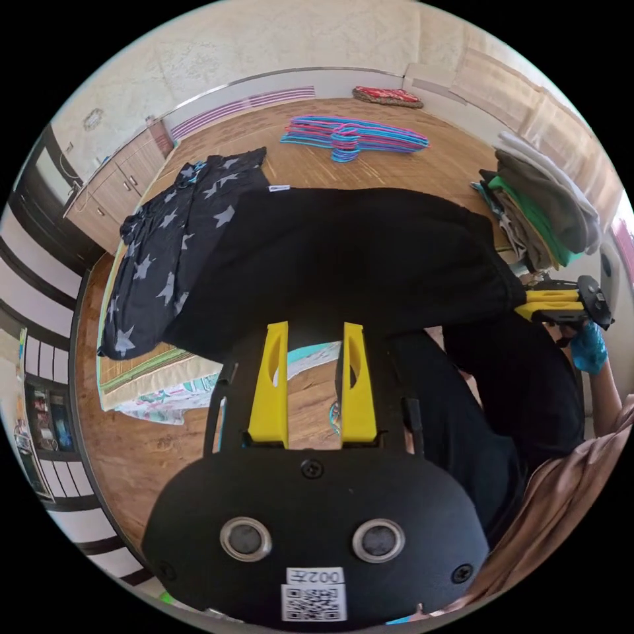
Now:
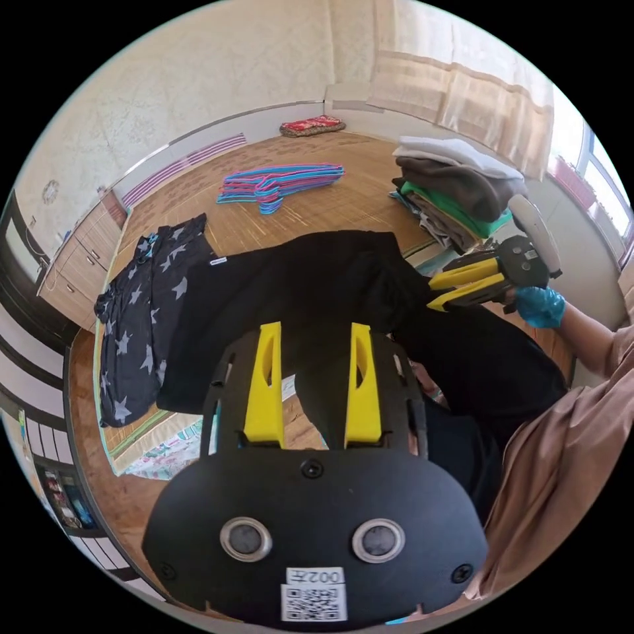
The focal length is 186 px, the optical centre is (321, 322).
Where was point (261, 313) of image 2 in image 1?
[325, 262]
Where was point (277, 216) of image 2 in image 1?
[350, 166]
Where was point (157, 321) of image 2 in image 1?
[188, 248]
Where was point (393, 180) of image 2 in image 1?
[481, 171]
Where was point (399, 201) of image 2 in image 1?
[481, 195]
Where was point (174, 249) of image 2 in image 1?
[224, 177]
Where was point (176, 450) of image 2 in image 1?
[177, 398]
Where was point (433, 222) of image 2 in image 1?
[514, 228]
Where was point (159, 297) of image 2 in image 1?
[196, 222]
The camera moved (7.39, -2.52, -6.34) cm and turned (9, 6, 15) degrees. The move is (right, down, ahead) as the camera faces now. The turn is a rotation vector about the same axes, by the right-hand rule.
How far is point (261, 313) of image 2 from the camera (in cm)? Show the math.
In image 1: (325, 262)
Lens distortion: small
With the camera's turn undone = (325, 262) rotated by (-9, -6, -15) degrees = (294, 296)
Parallax in x = 294 - 261 = 33 px
Pixels from centre = 294 - 321 = -27 px
Depth = (focal length * move right - pixels from centre * move ahead) / parallax = (186 * 7.39 - (-27) * (-6.34)) / 33 = (1374.54 - 171.18) / 33 = 1203.36 / 33 = 36.5 cm
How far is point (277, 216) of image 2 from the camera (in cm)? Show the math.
In image 1: (350, 166)
Lens distortion: too large to triangulate
Depth: about 54.8 cm
